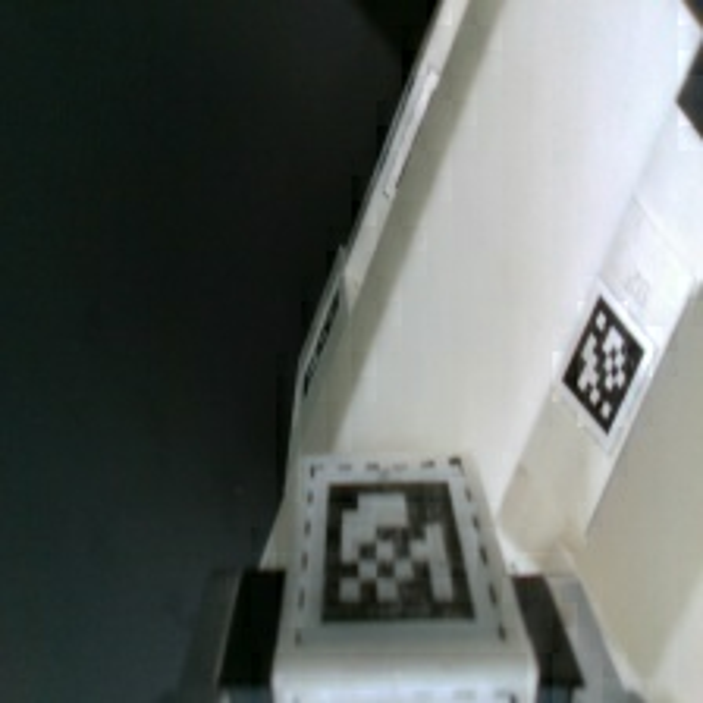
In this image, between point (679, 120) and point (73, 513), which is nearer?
point (679, 120)

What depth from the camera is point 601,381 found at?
0.583 ft

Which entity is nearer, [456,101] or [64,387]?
[456,101]

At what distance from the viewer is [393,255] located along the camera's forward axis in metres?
0.100

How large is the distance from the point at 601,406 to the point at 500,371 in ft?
0.342

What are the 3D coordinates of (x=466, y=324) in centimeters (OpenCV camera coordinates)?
(2.0, -0.2, 9.3)

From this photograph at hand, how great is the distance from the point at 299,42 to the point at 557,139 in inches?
4.42

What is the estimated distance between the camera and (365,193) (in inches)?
7.30

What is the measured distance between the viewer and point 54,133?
0.176m

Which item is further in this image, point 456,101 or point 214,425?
point 214,425

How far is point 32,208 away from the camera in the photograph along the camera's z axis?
0.588ft

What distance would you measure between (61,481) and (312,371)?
0.110 meters

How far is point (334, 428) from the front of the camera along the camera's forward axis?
0.098 m

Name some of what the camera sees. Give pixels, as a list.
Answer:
- tagged post [387,560]

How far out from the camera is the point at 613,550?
129mm

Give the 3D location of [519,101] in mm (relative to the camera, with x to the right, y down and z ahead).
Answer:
(29, -24, 88)

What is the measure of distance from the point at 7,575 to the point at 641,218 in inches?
9.86

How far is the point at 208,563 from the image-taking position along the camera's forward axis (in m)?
0.202
